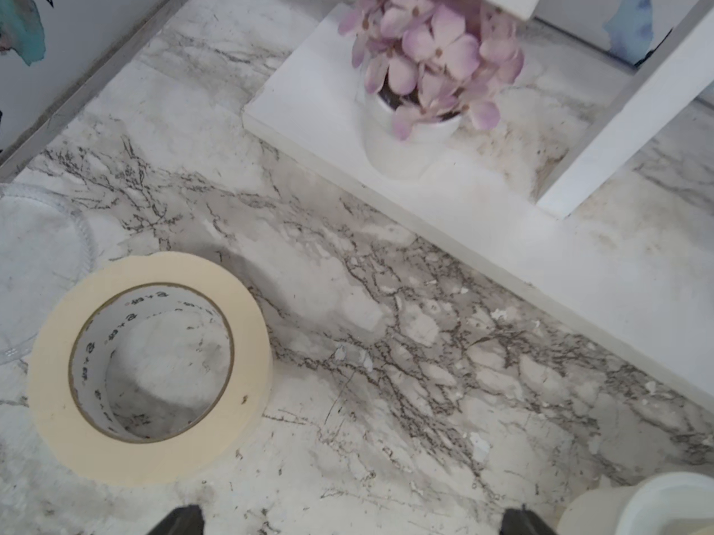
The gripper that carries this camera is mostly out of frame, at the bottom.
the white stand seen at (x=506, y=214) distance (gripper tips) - 10 inches
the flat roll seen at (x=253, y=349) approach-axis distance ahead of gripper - 4 inches
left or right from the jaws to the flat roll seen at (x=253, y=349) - Left
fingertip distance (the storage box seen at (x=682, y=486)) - 7 inches
